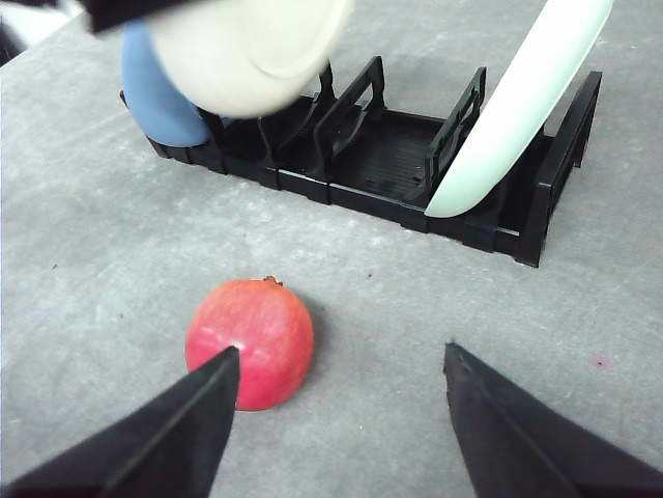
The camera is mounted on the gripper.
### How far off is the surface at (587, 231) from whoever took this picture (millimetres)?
336

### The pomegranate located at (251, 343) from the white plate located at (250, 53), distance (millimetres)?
167

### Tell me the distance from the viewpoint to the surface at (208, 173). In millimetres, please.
472

